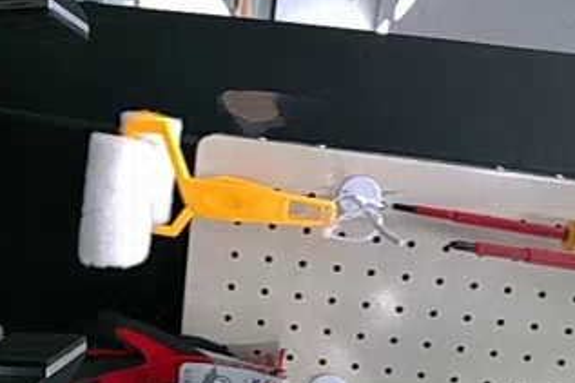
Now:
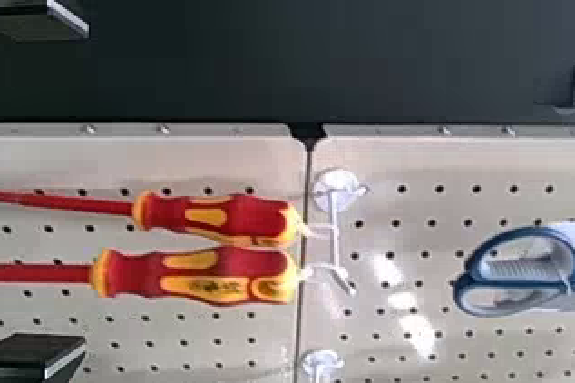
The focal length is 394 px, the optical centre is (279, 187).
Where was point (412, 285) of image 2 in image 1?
out of view
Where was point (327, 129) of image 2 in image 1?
out of view
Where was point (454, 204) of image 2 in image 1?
out of view
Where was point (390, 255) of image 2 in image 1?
out of view
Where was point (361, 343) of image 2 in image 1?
out of view
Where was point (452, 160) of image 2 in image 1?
out of view
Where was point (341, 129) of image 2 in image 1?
out of view
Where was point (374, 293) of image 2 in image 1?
out of view
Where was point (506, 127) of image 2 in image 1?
out of view
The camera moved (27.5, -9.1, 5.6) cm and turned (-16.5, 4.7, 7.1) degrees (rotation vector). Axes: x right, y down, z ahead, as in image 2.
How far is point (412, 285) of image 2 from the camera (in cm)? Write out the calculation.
Match in image 1: out of view, so can't triangulate
Depth by eye: about 32.4 cm
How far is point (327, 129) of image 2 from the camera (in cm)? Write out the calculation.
Match in image 1: out of view, so can't triangulate
Depth by eye: about 27.7 cm
